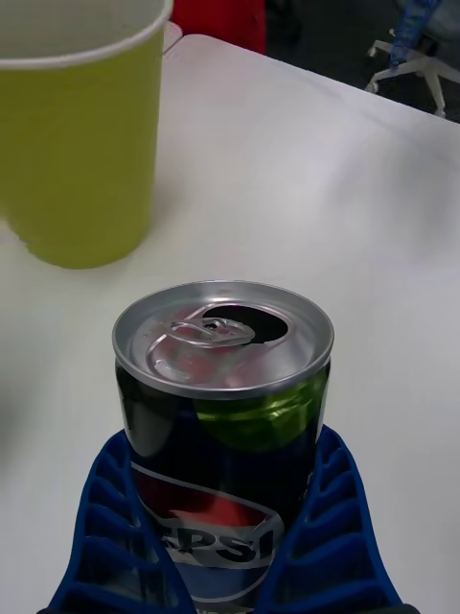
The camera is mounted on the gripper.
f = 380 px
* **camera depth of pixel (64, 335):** 14.6 inches
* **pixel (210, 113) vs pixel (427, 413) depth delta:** 8.1 inches
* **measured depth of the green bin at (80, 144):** 10.1 inches
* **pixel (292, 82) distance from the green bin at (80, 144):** 21.2 inches
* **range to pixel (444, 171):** 23.1 inches
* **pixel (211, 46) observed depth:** 26.8 inches
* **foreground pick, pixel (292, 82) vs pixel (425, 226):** pixel (425, 226)
